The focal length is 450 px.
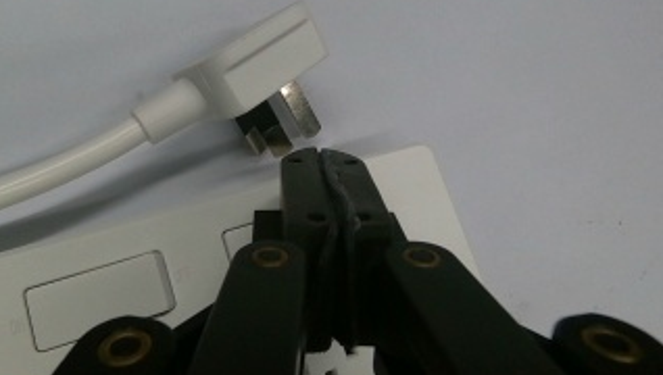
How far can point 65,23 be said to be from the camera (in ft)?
0.43

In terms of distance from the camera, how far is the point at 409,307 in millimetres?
67

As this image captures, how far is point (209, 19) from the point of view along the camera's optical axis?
14.6 centimetres

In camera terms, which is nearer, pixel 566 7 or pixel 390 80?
pixel 390 80

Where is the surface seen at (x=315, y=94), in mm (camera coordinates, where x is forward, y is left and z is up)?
(151, 6, 31)

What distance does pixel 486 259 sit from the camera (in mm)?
154

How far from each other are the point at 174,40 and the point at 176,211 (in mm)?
65

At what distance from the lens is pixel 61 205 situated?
0.12 meters

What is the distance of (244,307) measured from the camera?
2.45 inches

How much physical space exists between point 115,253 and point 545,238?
0.14 meters

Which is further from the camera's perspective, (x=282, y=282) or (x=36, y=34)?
(x=36, y=34)

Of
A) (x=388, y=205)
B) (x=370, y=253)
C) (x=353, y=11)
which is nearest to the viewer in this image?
(x=370, y=253)

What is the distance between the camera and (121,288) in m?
0.10

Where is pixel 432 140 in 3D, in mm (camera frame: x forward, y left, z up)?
(160, -34, 16)

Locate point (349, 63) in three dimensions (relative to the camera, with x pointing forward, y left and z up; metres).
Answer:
(0.158, -0.006, 0.043)

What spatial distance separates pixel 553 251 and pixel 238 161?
112 millimetres

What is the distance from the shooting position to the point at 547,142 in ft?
0.57

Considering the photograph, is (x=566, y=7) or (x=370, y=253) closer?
(x=370, y=253)

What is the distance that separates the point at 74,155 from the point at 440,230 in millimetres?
96

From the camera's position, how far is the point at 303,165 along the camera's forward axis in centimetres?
10.2

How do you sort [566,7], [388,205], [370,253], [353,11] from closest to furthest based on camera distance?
[370,253], [388,205], [353,11], [566,7]

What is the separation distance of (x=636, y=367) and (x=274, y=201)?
0.07m

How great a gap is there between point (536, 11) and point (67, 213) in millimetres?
188
